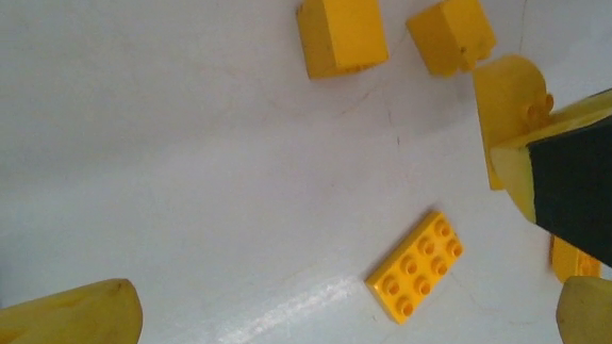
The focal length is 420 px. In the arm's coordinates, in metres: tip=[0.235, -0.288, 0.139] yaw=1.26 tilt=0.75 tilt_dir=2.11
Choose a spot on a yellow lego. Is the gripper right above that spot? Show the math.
Yellow lego: pixel (412, 269)
Going straight down, the gripper lands at: (214, 240)
Error right in the picture ≈ 0.111 m
Error up in the picture ≈ -0.024 m
Picture right, in the arm's axes = (cos(yaw), sin(yaw)) = (cos(1.26), sin(1.26)) = (0.306, 0.952)
Picture up, in the arm's axes = (-sin(yaw), cos(yaw)) = (-0.952, 0.306)
Move = error right × picture right + error up × picture up = 0.111 × (0.306, 0.952) + (-0.024) × (-0.952, 0.306) = (0.057, 0.098) m
Target = tip + move = (0.235, -0.288) + (0.057, 0.098) = (0.292, -0.190) m
Length of the move = √(0.057² + 0.098²) = 0.113 m
Lined up (within 0.02 m)? 0.113 ≥ 0.02, so no
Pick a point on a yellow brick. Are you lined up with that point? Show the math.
Yellow brick: pixel (338, 17)
Going straight down, the gripper lands at: (214, 240)
Error right in the picture ≈ 0.049 m
Error up in the picture ≈ 0.105 m
Picture right, in the arm's axes = (cos(yaw), sin(yaw)) = (cos(1.26), sin(1.26)) = (0.306, 0.952)
Picture up, in the arm's axes = (-sin(yaw), cos(yaw)) = (-0.952, 0.306)
Move = error right × picture right + error up × picture up = 0.049 × (0.306, 0.952) + 0.105 × (-0.952, 0.306) = (-0.085, 0.079) m
Target = tip + move = (0.235, -0.288) + (-0.085, 0.079) = (0.150, -0.209) m
Length of the move = √((-0.085)² + 0.079²) = 0.116 m
Lined up (within 0.02 m)? 0.116 ≥ 0.02, so no
